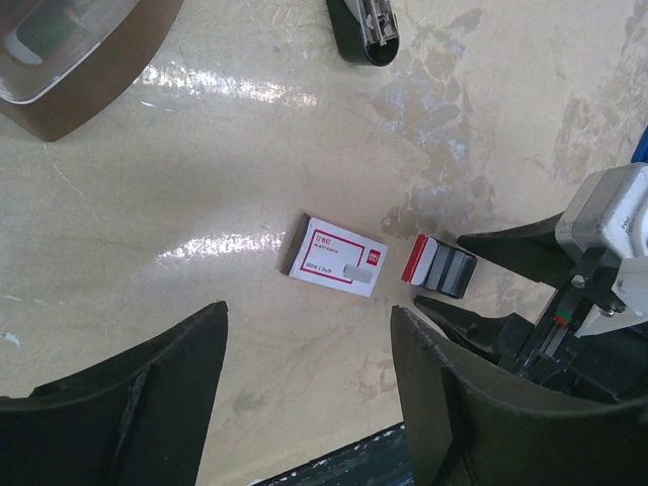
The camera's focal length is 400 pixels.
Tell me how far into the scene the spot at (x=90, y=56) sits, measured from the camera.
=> I'd say 4 inches.
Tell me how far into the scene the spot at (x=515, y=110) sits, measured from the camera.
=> I'd say 13 inches.
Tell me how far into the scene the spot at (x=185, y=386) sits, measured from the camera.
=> I'd say 4 inches.
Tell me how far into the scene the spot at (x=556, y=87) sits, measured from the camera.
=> I'd say 14 inches.
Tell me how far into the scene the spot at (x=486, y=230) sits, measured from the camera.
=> I'd say 14 inches.
